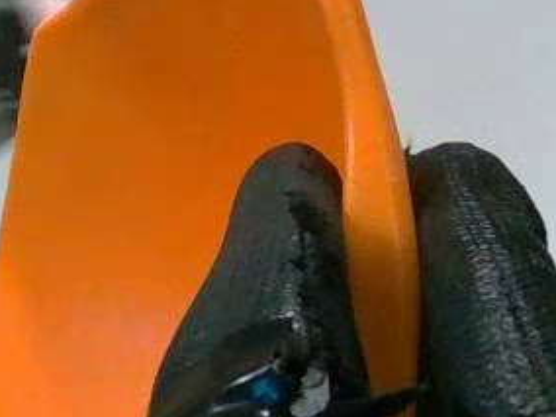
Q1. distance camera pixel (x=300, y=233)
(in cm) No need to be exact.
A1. Somewhere near 7 centimetres.

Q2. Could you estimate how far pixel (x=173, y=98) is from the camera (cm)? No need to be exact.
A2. Approximately 17 centimetres.

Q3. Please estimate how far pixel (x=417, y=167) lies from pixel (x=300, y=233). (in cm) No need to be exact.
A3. They're about 2 centimetres apart.

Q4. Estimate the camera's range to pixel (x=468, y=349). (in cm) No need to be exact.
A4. I'd estimate 6 centimetres.

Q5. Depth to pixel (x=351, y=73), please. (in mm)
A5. That's 89 millimetres.

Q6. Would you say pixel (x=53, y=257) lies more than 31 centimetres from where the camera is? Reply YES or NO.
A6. NO

